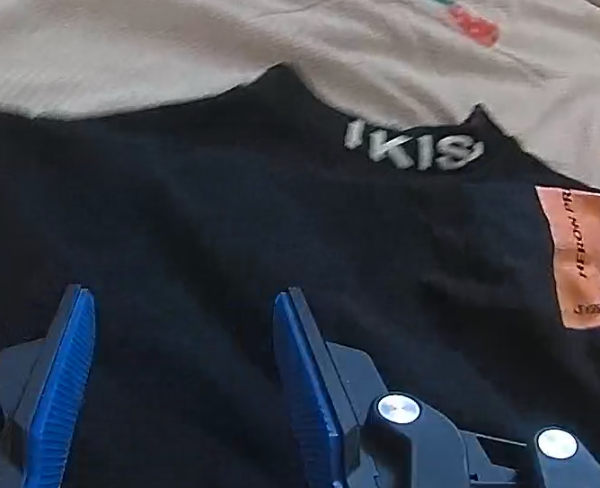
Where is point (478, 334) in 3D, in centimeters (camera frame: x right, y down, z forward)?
(7.3, 3.8, 21.6)

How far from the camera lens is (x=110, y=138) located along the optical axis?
20.0 centimetres

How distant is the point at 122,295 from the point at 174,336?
22 mm

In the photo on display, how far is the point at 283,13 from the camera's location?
31.7 centimetres

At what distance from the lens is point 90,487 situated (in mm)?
144

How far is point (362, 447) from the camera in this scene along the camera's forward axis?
0.081 m

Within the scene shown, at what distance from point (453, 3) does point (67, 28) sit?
11.82 inches

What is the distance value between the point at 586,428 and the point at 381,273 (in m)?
0.118

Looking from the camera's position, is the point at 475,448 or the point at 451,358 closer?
the point at 475,448

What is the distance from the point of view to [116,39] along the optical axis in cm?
26.0

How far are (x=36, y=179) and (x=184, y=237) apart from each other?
0.198 feet

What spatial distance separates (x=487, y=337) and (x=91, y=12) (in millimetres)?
249

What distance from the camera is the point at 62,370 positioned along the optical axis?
0.088 metres

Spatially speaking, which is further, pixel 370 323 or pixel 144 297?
pixel 370 323

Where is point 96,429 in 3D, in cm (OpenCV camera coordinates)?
(-5.9, 5.8, 15.4)

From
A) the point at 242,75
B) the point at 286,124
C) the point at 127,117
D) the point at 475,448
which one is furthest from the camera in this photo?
the point at 242,75

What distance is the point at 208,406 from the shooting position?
0.167m

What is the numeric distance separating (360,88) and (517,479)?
0.264m

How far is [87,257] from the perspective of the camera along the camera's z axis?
18.0 centimetres

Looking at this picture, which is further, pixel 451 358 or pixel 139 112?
pixel 139 112

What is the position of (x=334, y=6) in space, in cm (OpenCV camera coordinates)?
(2.7, -15.3, 33.9)

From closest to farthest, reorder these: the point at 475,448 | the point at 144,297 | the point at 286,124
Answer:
1. the point at 475,448
2. the point at 144,297
3. the point at 286,124

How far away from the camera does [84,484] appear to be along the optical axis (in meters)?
0.144
